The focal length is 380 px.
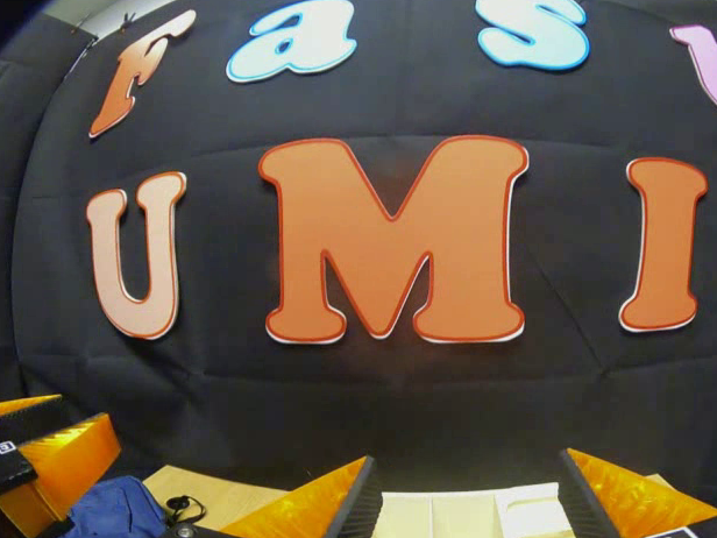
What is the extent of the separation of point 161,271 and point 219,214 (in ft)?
0.491

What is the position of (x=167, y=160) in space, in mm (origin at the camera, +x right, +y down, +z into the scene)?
(-336, -209, 551)

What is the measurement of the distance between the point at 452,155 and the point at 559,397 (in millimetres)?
417

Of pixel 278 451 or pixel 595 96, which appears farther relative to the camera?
pixel 278 451

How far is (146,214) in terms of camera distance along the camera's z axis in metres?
0.551

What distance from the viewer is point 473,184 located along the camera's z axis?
0.439m

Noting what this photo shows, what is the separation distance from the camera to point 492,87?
17.40 inches

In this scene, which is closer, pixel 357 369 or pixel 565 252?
pixel 565 252

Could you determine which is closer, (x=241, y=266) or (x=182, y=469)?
(x=241, y=266)

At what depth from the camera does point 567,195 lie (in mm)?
423

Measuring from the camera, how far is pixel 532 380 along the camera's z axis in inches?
18.01

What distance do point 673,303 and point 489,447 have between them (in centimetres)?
38.5

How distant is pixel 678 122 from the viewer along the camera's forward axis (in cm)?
38.0

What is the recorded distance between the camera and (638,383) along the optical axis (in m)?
0.425

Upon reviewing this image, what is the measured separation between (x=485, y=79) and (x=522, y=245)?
276mm

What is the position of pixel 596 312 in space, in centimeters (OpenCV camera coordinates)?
(31.9, 6.4, 42.7)

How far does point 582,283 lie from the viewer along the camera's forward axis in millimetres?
427

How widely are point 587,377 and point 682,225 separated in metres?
0.302

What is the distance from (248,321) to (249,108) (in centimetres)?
36.3

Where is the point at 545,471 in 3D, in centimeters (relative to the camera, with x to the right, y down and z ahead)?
(29.5, 38.8, 48.3)

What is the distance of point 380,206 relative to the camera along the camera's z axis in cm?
46.5
